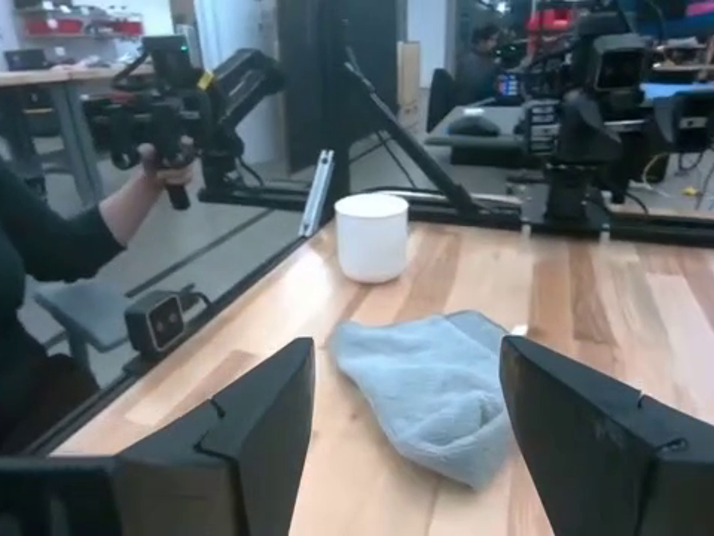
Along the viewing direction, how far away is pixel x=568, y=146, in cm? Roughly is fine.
51
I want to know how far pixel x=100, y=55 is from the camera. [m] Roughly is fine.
3.79
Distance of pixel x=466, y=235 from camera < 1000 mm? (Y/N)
Y
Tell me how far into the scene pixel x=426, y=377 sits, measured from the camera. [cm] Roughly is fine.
39
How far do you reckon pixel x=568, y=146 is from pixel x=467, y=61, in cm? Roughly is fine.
310
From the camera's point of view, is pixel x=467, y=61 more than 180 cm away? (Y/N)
Y
